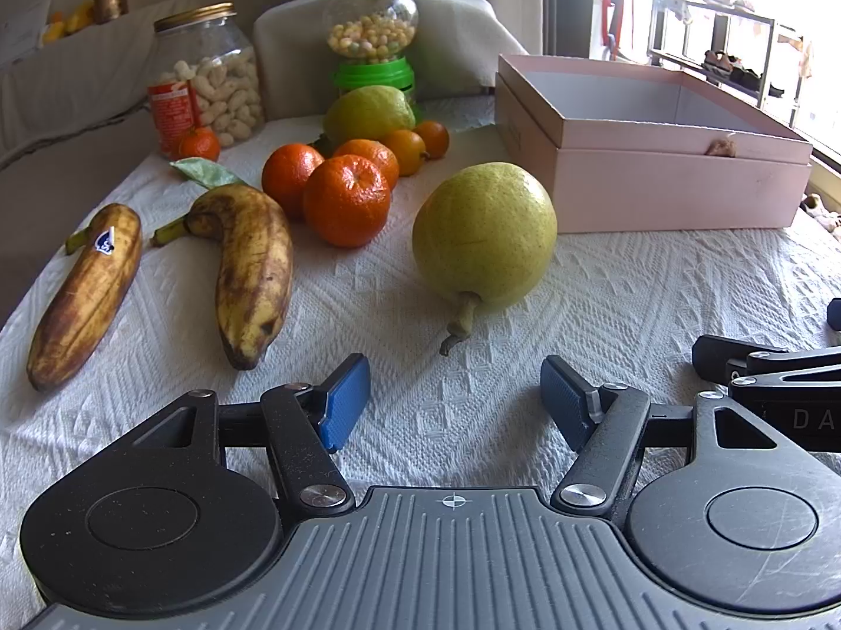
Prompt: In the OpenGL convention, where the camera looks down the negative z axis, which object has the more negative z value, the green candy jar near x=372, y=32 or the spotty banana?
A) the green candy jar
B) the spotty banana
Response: A

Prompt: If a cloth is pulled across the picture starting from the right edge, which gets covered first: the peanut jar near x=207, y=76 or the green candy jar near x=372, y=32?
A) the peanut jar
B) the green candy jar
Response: B

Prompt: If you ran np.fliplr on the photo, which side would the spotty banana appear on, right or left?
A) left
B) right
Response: B

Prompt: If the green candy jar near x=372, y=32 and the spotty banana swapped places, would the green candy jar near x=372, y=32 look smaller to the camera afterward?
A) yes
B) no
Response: B

